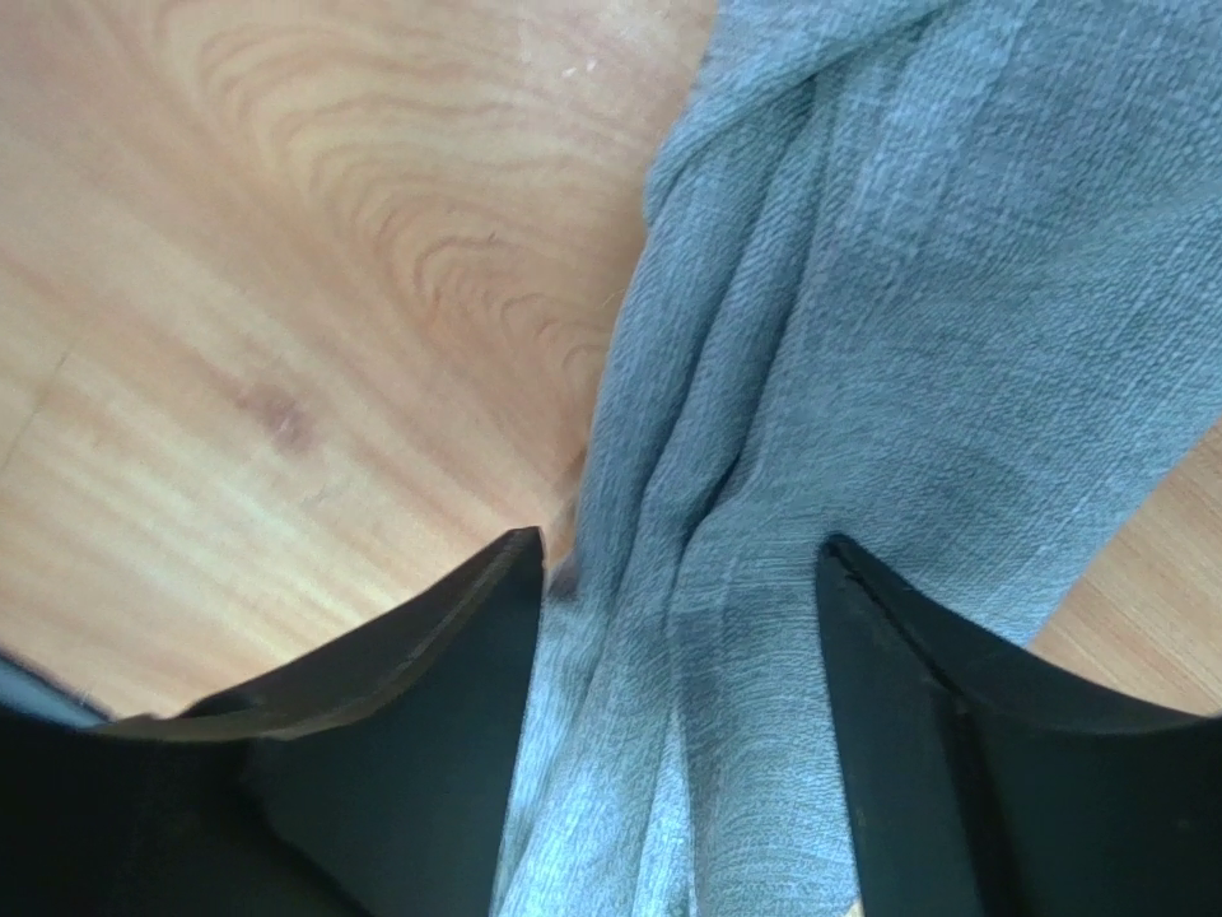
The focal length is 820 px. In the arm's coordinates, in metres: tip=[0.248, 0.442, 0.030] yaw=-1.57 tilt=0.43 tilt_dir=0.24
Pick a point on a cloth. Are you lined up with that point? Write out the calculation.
Cloth: at (1013, 205)
Where the gripper would land: (675, 544)
Gap right in the picture ≈ 0.050 m
Gap up in the picture ≈ 0.061 m
Picture right, in the arm's axes = (cos(yaw), sin(yaw)) = (cos(-1.57), sin(-1.57)) = (0.001, -1.000)
Picture up, in the arm's axes = (-sin(yaw), cos(yaw)) = (1.000, 0.001)
Move = gap right × picture right + gap up × picture up = 0.050 × (0.001, -1.000) + 0.061 × (1.000, 0.001) = (0.061, -0.050) m
New position = tip + move = (0.248, 0.442) + (0.061, -0.050) = (0.309, 0.392) m
Distance to move = √(0.061² + (-0.050)²) = 0.079 m
Lined up (within 0.02 m)? 0.079 ≥ 0.02, so no
